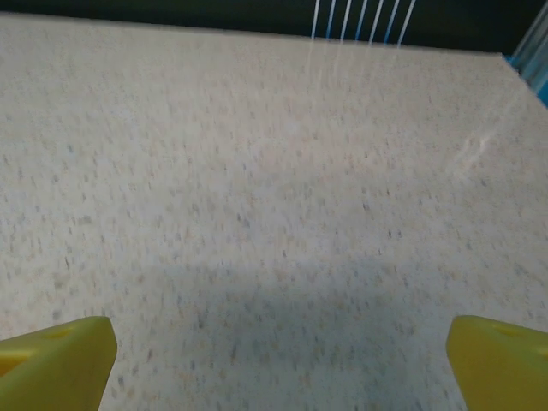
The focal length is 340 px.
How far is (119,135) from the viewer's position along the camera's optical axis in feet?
0.87

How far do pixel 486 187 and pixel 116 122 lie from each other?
30.0cm

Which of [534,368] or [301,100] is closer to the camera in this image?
[534,368]

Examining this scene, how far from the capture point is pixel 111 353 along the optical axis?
0.307 feet

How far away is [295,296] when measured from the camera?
0.19 m

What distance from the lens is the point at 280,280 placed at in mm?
194

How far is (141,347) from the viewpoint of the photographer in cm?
16.5

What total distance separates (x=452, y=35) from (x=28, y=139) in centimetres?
47.1

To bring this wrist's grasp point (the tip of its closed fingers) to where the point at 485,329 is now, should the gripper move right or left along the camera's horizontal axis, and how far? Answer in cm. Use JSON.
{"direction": "right", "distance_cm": 4.9}

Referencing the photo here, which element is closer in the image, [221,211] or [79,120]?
[221,211]

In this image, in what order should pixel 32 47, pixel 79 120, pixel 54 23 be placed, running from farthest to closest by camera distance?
1. pixel 54 23
2. pixel 32 47
3. pixel 79 120

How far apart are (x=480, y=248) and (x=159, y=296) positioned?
0.20 metres

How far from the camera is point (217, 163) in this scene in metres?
0.25

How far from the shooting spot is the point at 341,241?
0.706 feet

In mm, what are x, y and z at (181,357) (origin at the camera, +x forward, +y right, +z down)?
(164, -46, 73)

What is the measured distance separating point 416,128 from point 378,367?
0.706 ft

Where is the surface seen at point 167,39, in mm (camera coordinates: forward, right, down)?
(372, -121, -189)

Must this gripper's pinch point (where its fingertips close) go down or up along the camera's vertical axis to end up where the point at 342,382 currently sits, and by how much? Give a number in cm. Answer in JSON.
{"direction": "down", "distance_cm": 5.0}

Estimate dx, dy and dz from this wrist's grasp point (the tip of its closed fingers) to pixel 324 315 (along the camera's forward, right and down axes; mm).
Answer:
(90, 26, 24)

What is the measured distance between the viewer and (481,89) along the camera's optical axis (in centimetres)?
35.5

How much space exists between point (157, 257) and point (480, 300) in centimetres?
19.2

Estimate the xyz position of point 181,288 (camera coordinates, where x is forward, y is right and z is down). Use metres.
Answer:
(0.187, -0.052, 0.044)

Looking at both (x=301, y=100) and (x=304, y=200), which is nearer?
(x=304, y=200)

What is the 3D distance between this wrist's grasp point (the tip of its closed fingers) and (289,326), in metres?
0.09

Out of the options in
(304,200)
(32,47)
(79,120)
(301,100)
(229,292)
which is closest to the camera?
(229,292)

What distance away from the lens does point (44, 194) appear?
22.1 centimetres

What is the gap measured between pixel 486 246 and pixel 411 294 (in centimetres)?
7.2
